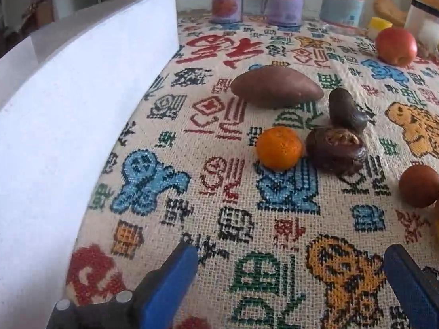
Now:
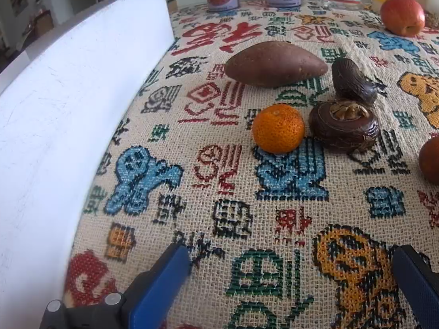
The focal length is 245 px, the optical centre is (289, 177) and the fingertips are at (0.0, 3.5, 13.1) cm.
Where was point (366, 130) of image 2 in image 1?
[355, 155]
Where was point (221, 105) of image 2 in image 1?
[225, 120]
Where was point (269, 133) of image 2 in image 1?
[272, 152]
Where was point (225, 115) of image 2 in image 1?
[229, 130]
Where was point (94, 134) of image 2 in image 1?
[102, 134]
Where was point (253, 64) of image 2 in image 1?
[257, 86]
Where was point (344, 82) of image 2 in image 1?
[340, 111]
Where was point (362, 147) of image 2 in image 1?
[351, 170]
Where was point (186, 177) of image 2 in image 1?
[193, 184]
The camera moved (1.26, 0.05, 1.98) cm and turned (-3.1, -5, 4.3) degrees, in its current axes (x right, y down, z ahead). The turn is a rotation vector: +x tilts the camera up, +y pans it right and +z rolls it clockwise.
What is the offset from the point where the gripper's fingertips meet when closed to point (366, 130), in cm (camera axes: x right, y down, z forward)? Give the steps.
Match in image 1: (355, 155)
Lens distortion: too large to triangulate
Depth by eye ≈ 13.8 cm
Right of the camera ≈ 4.6 cm
Down from the camera ≈ -2.8 cm
From the fingertips = (right, down, depth) - fingertips = (4.6, -2.8, 13.8) - (0.0, 3.5, 13.1) = (4.6, -6.3, 0.7) cm
Would the fingertips close on that exact spot? no
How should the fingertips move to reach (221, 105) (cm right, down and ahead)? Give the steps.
Match in image 1: (225, 120)
Lens distortion: small
With the camera's turn undone = (225, 120) rotated by (3.1, 5, -4.3) degrees = (242, 111)
Shift in x = 242 - 221 = 21 px
Pixels from centre = 242 - 289 = -47 px
Depth = (focal length * move right - pixels from centre * move ahead) / shift = (245 * 1.26 - (-47) * 1.98) / 21 = (308.7 - (-93.06)) / 21 = 401.76 / 21 = 19.1 cm
Right of the camera ≈ -5.6 cm
Down from the camera ≈ -5.9 cm
From the fingertips = (right, down, depth) - fingertips = (-5.6, -5.9, 19.1) - (0.0, 3.5, 13.1) = (-5.6, -9.4, 6.0) cm
Would the fingertips close on that exact spot? no
